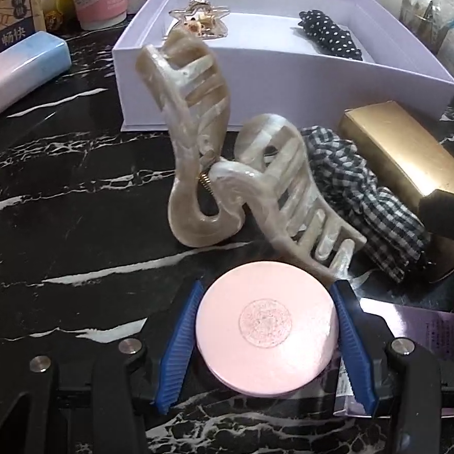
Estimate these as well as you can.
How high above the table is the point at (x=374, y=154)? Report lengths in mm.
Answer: 32
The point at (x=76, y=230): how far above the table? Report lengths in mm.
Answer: 0
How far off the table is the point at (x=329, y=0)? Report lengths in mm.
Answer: 36
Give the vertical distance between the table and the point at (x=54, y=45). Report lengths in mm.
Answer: 32
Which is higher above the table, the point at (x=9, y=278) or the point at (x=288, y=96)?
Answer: point at (x=288, y=96)
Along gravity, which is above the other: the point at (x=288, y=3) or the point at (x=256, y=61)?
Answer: point at (x=256, y=61)
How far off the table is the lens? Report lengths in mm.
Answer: 134
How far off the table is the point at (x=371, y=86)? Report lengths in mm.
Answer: 44
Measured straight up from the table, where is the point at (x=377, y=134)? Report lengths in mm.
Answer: 38
